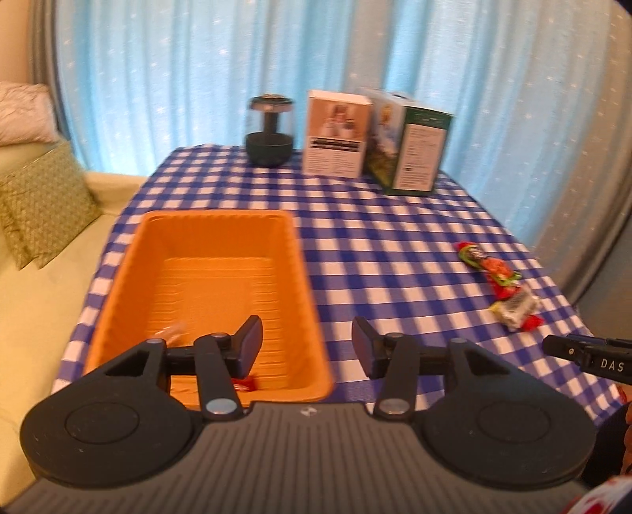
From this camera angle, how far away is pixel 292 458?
0.04 m

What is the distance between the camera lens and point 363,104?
0.58 metres

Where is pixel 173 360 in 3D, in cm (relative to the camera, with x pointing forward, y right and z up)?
(8.5, -4.4, -3.7)

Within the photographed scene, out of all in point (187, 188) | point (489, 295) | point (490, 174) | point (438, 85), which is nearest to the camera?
point (489, 295)

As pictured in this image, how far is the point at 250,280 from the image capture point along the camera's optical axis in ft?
1.31

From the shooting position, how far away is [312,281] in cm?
41.1

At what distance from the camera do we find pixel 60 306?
2.195 feet

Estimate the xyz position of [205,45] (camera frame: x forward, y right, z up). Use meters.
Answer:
(0.766, -0.340, 0.683)

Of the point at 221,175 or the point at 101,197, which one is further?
the point at 101,197

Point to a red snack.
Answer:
(245, 384)

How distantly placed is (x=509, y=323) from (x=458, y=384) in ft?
1.27

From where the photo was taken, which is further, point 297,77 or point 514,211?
point 514,211

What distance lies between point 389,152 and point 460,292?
33.9 centimetres

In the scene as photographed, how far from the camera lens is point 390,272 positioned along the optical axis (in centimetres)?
44.1

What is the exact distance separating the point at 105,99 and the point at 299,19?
34.02 inches

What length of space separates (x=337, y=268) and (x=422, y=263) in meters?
0.15

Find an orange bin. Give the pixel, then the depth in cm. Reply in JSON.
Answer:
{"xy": [221, 245], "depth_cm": 41.5}

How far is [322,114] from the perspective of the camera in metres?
0.60

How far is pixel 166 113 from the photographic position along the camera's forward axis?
92.9 cm
